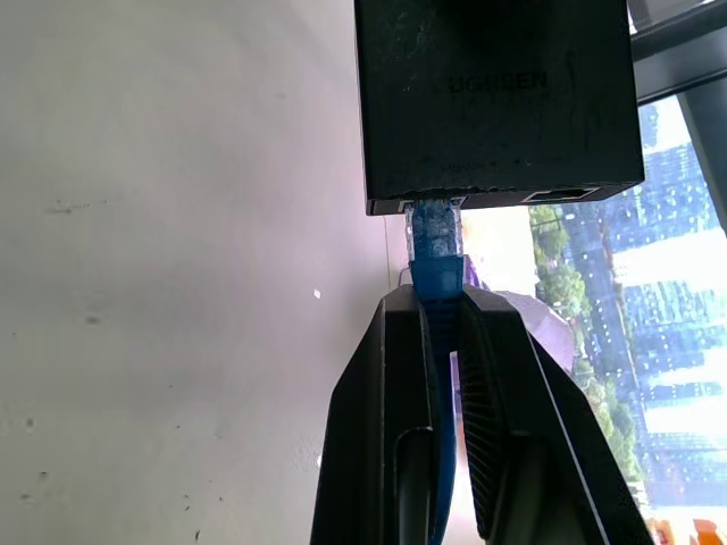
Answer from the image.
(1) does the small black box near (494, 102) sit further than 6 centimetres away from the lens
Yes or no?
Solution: Yes
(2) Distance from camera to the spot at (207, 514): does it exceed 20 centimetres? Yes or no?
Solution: No
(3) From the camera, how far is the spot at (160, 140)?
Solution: Around 19.0 centimetres
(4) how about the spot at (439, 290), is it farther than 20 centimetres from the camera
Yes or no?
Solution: No
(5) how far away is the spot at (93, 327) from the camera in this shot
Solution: Around 14.5 centimetres
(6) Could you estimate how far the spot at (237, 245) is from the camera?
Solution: Around 21.8 centimetres
